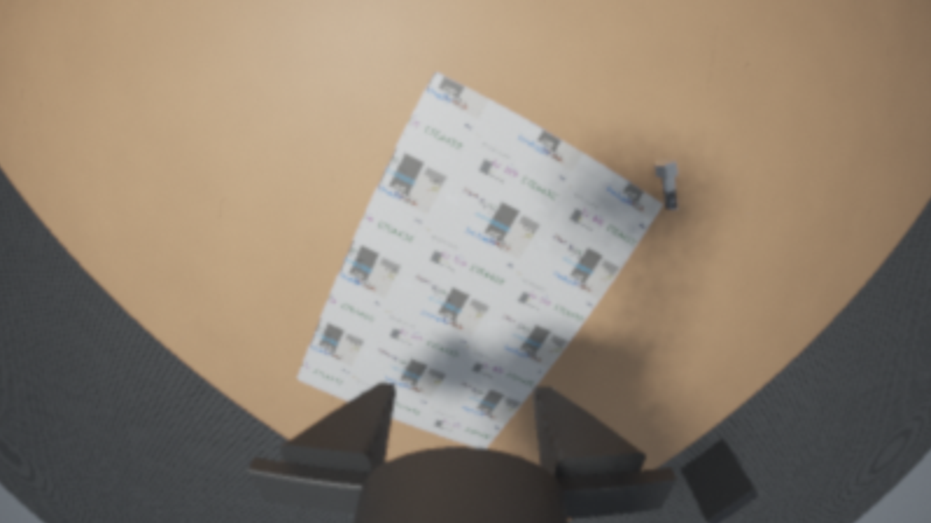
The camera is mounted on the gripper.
how far ahead along the gripper direction is the surface at 598,185
Measure in metres.
0.095
How far must I translate sideways so my jaws align with the book? Measure in metres. Use signs: + is left.
-0.003
The bolt is on the left or the right of the end effector?
right
Give the straight-line distance between the surface at 579,138 and the tool tip. Measure in metres.
0.144
whats the distance gripper tips -> the surface at 871,260
Measure in metres.
0.365
what's the side-to-side gap from the fingers to the surface at 598,185
Measure in metres. Positive means left.
-0.068
Robot self-check: advance 0.046m in gripper direction; still short of the book?
yes
